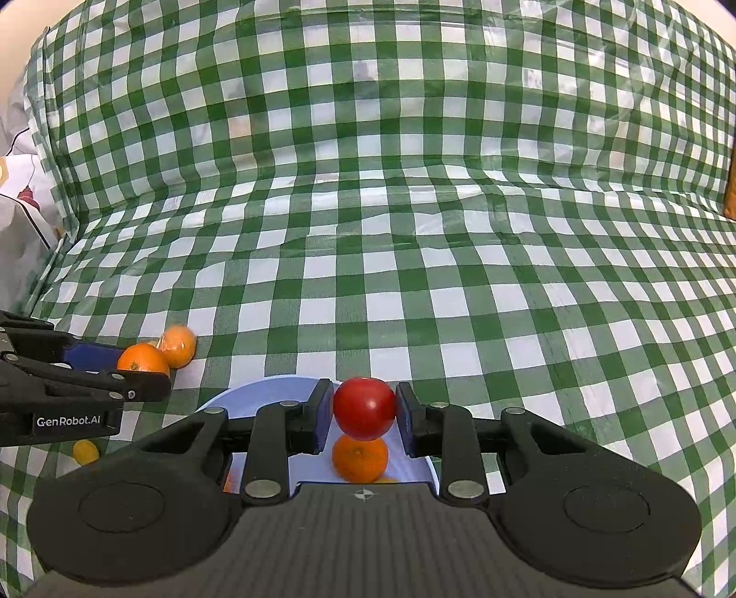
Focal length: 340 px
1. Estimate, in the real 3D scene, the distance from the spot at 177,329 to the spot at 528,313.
33.2 centimetres.
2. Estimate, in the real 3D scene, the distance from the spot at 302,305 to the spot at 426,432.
24.3 centimetres.
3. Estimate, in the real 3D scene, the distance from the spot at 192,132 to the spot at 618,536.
56.6 centimetres.
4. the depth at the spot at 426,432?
9.3 centimetres.
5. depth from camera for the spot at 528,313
30.4 centimetres.
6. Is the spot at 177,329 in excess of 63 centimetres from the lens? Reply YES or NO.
NO.
